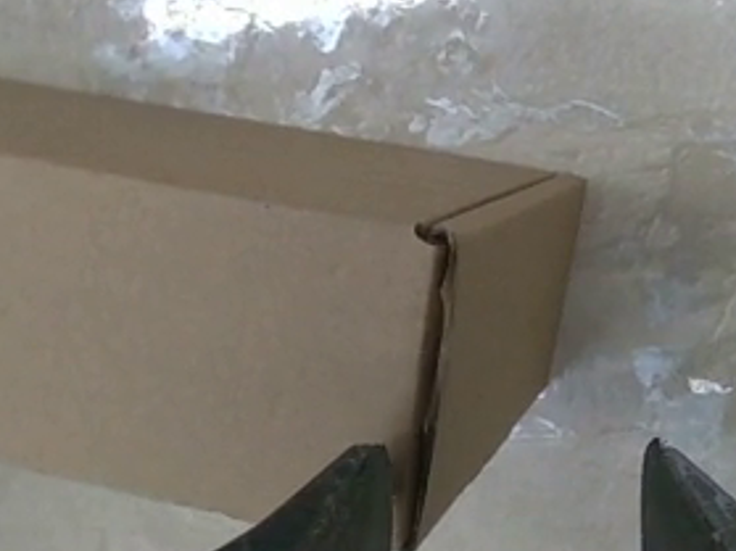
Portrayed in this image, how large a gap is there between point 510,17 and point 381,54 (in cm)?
3.1

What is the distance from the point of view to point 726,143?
0.214 meters

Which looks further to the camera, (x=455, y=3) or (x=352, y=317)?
(x=455, y=3)

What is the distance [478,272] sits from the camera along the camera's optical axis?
0.527 feet

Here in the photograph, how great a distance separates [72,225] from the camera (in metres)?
0.168

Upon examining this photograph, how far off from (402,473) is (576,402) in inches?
3.68

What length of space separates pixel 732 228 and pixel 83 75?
0.533 ft

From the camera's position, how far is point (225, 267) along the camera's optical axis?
0.521 ft

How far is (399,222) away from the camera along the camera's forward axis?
0.151 m

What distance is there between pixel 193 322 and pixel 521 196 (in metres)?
0.065

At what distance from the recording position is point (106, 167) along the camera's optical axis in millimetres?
170

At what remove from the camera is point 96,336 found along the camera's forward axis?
0.169 metres

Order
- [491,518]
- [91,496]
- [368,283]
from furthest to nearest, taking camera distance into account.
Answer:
[91,496]
[491,518]
[368,283]

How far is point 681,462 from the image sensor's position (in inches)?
5.07

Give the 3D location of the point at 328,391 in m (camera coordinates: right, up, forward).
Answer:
(-0.006, -0.017, 0.156)

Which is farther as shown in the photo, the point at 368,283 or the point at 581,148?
the point at 581,148

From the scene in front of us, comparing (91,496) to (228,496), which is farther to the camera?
(91,496)

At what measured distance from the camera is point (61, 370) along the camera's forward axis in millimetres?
172

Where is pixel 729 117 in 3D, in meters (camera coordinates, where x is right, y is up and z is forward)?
(0.076, 0.034, 0.213)

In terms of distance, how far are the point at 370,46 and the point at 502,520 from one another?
117mm

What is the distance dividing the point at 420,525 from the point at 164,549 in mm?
152

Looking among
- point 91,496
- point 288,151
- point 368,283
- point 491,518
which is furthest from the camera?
point 91,496

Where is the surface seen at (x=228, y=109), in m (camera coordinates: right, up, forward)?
(-0.032, 0.039, 0.259)
